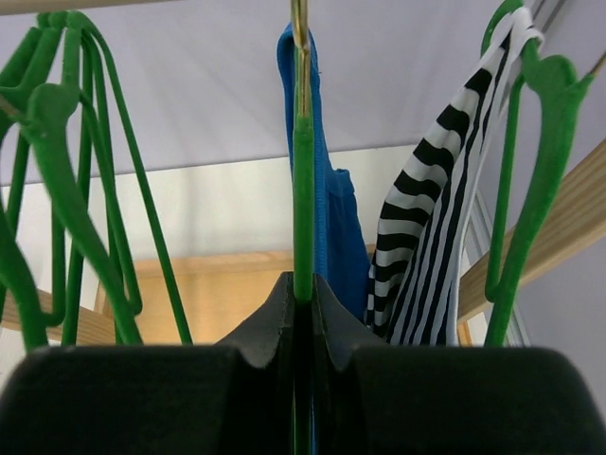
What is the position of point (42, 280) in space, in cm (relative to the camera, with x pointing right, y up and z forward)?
(-47.2, -8.6, 65.3)

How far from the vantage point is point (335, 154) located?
0.742m

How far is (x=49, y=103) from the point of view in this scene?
0.177 metres

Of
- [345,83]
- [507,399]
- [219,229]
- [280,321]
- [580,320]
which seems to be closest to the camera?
[507,399]

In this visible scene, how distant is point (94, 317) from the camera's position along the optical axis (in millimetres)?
523

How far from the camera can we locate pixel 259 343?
7.8 cm

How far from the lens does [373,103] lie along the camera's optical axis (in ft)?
2.078

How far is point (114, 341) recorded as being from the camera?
57.4 centimetres

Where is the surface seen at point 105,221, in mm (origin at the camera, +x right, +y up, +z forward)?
(-380, 19, 695)

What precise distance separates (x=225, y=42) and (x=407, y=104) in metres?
0.323

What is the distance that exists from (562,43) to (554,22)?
0.032 metres

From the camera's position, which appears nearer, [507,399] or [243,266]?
[507,399]

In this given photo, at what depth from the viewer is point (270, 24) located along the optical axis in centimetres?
47.9

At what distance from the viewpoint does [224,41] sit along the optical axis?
0.494 metres

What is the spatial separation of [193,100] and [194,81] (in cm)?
4.1

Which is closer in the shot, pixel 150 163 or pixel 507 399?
pixel 507 399

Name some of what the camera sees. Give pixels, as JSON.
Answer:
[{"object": "blue fabric", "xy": [333, 223]}, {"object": "green hanger", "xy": [303, 199]}]

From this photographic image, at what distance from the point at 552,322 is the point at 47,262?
33.39 inches
